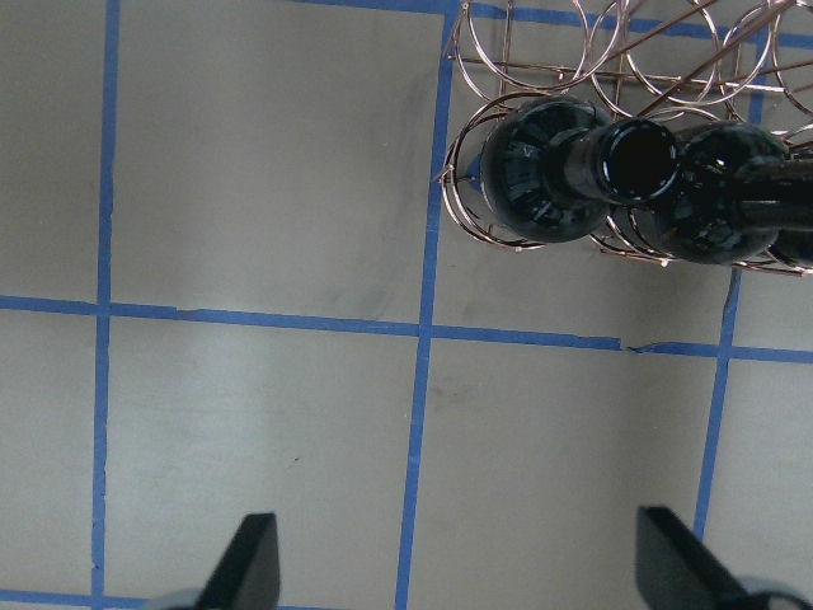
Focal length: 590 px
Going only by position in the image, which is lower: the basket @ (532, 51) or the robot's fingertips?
the robot's fingertips

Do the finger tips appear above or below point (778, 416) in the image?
below

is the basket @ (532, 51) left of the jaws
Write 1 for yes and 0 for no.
0

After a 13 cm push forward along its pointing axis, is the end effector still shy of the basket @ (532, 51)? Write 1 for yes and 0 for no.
1

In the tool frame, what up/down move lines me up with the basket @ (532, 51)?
21.3 cm up

